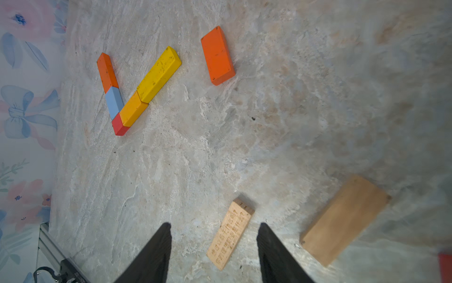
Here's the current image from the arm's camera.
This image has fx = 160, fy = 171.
I want the depth gap: how far behind the wider tan block near (345,218) is the engraved tan block near (229,234)? Use a full sentence. -> With the wider tan block near (345,218) set to zero depth, the engraved tan block near (229,234) sits at 1.9 inches.
Find which of point (366,79) and point (213,170) lies farther from the camera. Use a full sentence. -> Depth comparison of point (366,79) and point (213,170): the farther is point (213,170).
Give the 3D distance separating the engraved tan block near (229,234) and the wider tan block near (345,218). Use a full sentence. -> Taking depth into account, the engraved tan block near (229,234) and the wider tan block near (345,218) are 4.4 inches apart.
Tell which is farther away: point (41,52) or the loose orange block near (218,55). Use a full sentence. -> Depth comparison of point (41,52) and the loose orange block near (218,55): the farther is point (41,52).
Give the depth of point (267,50) relative to the camera. Use a full sentence. -> In this image, the depth of point (267,50) is roughly 7.1 inches.
is point (284,208) behind point (64,205) depth-wise -> No.
Taking 20 inches as the threshold, is point (206,37) beyond it from the camera? -> No.
